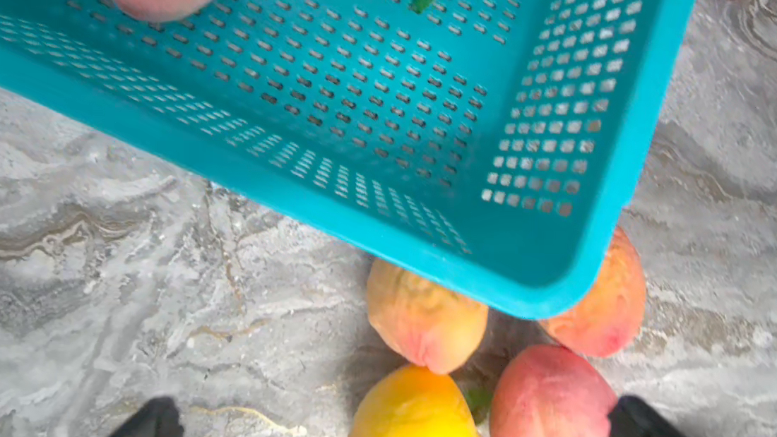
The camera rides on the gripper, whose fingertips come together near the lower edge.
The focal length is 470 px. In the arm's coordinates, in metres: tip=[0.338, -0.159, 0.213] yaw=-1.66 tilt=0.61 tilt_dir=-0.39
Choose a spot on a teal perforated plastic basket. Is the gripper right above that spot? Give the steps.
Teal perforated plastic basket: at (448, 135)
Where the gripper would land: (334, 283)
Gap right in the image ≈ 0.074 m
Gap up in the image ≈ 0.087 m
Image right, in the arm's axes = (cos(yaw), sin(yaw)) = (cos(-1.66), sin(-1.66)) = (-0.089, -0.996)
Image up, in the arm's axes = (-sin(yaw), cos(yaw)) = (0.996, -0.089)
Move = gap right * image right + gap up * image up = 0.074 * (-0.089, -0.996) + 0.087 * (0.996, -0.089) = (0.080, -0.081) m
Target = tip + move = (0.338, -0.159) + (0.080, -0.081) = (0.418, -0.240) m
Length of the move = sqrt(0.080^2 + (-0.081)^2) = 0.114 m
Lined up (within 0.02 m)? 0.114 >= 0.02, so no
